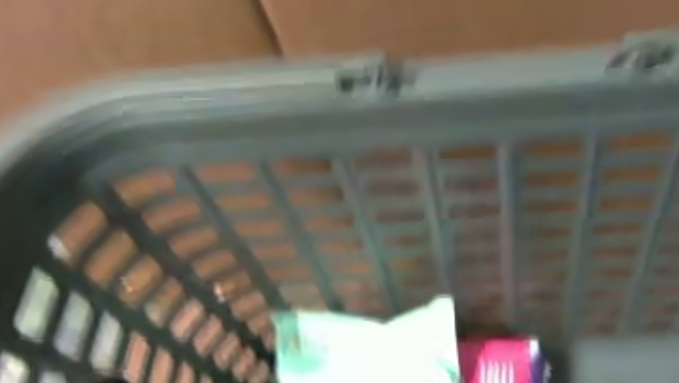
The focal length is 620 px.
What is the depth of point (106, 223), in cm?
26.6
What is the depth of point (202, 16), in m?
0.301
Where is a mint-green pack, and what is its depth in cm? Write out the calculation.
Location: (368, 372)
Edges: (279, 382), (459, 370)
Size in pixels = √((459 − 279)² + (382 − 370)²) = 180 px
Real size ≈ 10.8 cm
Depth = focal length × real size / size in pixels = 620 × 10.8 / 180 = 37.2 cm
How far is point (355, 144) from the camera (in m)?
0.248
